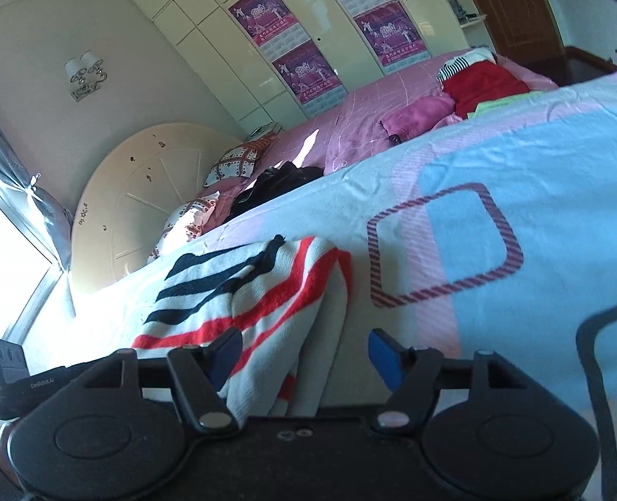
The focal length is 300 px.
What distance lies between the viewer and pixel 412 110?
88.5cm

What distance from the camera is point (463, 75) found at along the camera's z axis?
0.852 metres

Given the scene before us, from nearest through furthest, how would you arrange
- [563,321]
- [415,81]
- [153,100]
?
[563,321], [415,81], [153,100]

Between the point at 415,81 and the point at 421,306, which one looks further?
the point at 415,81

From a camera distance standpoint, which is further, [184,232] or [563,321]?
[184,232]

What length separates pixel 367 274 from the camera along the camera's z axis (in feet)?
0.714

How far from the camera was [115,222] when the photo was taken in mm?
1309

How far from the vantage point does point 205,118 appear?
2.157 metres

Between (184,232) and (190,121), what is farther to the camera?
(190,121)

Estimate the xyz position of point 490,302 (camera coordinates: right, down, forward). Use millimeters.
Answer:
(100, 28, 144)

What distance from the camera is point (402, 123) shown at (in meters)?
0.870

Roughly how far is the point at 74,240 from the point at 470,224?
1499 mm

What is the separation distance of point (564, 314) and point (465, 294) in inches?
2.45

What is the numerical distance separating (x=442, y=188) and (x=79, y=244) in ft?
4.815

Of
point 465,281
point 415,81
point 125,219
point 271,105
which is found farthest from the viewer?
point 271,105

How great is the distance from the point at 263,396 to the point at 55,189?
5.300 feet

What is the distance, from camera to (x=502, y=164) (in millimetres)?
204

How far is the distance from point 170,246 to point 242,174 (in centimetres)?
65.0

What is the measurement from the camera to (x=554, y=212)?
14.7cm

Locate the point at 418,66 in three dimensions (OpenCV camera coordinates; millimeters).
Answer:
(609, -1039, 1381)

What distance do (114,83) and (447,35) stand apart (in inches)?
92.45

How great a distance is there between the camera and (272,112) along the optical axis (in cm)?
235.2

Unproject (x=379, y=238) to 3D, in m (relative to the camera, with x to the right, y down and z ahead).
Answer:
(0.056, -0.010, 0.236)
